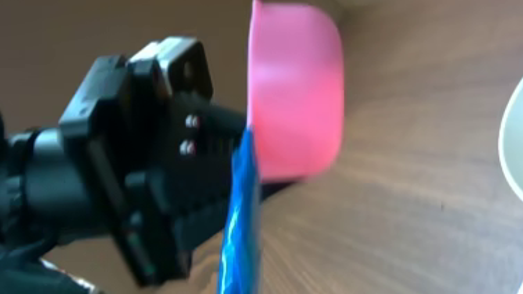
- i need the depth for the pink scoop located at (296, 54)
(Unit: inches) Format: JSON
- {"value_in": 6.4}
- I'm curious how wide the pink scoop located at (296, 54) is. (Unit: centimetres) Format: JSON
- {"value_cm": 3.5}
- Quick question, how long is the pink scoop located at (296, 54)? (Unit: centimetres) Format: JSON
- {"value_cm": 6.8}
